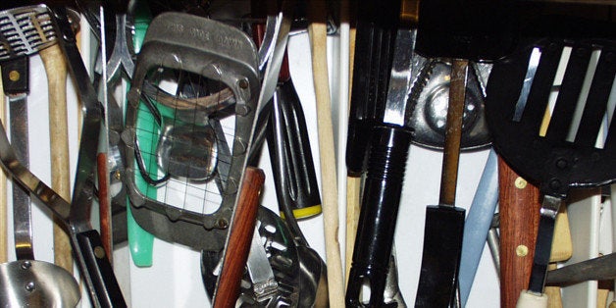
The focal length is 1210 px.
Looking at this photo, what's the depth of the spot at (535, 116)?
A) 27 centimetres B) 72 centimetres C) 44 centimetres
B

i need the depth for the cutting grid blade at (184, 150)
A) 74 centimetres B) 45 centimetres C) 121 centimetres
A

The spatula slot at (596, 99) is how far from the camera?
A) 204 centimetres B) 121 centimetres C) 71 centimetres D) 42 centimetres
C

what depth is the wooden dowel at (59, 144) at
A) 142 centimetres B) 76 centimetres
B

what depth is the cooking utensil at (134, 134) at
A) 73 centimetres B) 120 centimetres
A

Please tell me the depth of the spot at (539, 111) as seen from the camera.
A) 110 centimetres B) 47 centimetres C) 72 centimetres D) 31 centimetres
C

Say whether the black knife handle at (292, 154) is located less than 140 centimetres from the camera that shot this.
A) No B) Yes
B

